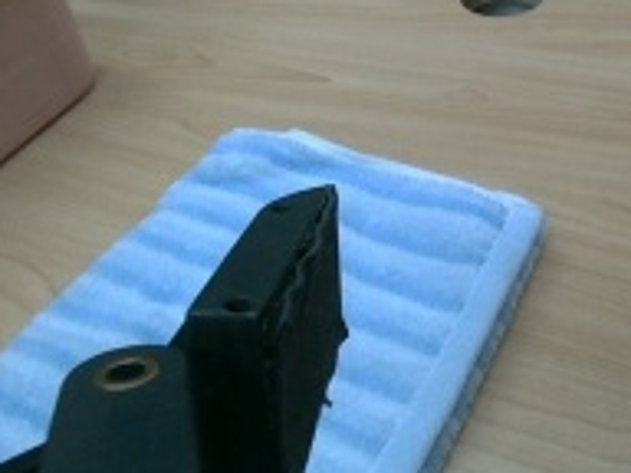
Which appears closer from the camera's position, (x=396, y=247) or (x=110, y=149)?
(x=396, y=247)

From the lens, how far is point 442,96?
34.1 cm

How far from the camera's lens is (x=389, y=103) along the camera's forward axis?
1.131 feet

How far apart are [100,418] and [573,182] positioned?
252 millimetres

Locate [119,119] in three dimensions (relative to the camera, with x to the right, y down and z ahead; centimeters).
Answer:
(-9.5, -5.9, 38.1)

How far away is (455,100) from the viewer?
1.106 feet

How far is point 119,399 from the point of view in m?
0.07

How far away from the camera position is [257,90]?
0.38 meters

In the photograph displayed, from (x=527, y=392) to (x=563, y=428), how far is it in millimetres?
17

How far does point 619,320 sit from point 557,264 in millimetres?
32

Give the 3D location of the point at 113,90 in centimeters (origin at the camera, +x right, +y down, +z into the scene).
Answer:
(-10.4, -7.8, 40.2)

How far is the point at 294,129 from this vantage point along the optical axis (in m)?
0.35

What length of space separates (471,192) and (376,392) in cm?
8.3

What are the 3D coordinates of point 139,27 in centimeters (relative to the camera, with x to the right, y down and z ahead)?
(-10.2, -12.5, 44.7)

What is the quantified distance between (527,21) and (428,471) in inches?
10.28

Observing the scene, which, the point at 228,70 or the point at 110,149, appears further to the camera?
the point at 228,70

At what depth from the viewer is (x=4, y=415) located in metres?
0.24

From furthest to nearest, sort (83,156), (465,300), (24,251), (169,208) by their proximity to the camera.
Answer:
(83,156) → (24,251) → (169,208) → (465,300)

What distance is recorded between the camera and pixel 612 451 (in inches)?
8.04

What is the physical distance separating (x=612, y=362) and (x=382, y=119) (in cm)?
16.3

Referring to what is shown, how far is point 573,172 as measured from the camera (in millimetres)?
286

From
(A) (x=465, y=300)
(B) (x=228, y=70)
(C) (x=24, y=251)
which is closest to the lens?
(A) (x=465, y=300)

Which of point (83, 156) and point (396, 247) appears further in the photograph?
point (83, 156)
